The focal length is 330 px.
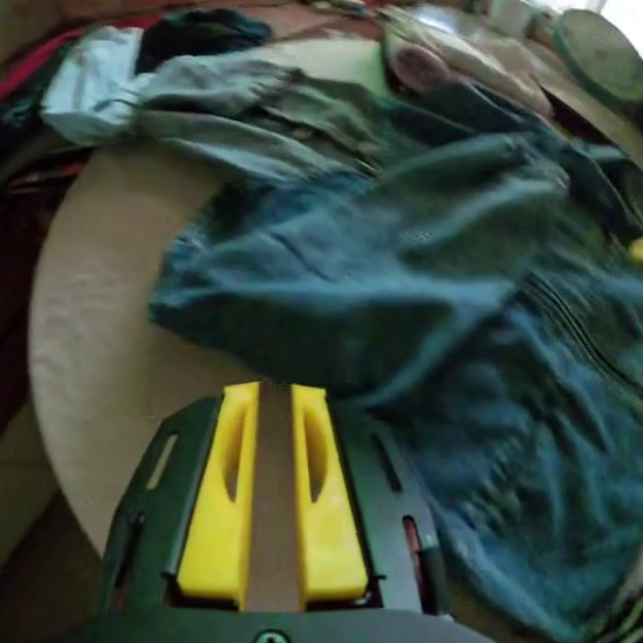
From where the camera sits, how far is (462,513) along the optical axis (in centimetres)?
19.5

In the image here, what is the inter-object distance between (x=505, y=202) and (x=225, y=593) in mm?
379

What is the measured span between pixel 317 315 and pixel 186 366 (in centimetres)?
11.5

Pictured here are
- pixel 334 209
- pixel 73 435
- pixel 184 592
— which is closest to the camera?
pixel 184 592

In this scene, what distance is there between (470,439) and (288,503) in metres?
0.139

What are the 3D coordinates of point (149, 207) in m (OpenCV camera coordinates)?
(-0.178, -0.130, 0.317)

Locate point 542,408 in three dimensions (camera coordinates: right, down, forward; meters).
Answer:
(0.178, 0.059, 0.225)

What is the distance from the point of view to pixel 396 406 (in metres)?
0.222

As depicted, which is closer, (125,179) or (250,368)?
(250,368)

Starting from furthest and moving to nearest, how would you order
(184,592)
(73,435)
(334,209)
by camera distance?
1. (334,209)
2. (73,435)
3. (184,592)

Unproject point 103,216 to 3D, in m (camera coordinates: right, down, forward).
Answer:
(-0.234, -0.130, 0.311)

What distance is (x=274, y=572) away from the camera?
177mm

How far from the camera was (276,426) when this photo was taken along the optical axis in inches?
8.68

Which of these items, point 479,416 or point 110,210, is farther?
point 110,210

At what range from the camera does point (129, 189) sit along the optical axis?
330mm

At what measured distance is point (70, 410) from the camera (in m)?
0.221

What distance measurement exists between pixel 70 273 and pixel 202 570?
0.342m

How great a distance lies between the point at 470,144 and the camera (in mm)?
338

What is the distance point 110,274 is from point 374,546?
323mm

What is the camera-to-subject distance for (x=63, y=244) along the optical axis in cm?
29.4

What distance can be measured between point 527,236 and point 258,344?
11.30 inches

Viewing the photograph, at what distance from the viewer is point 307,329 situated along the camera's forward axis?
8.68 inches
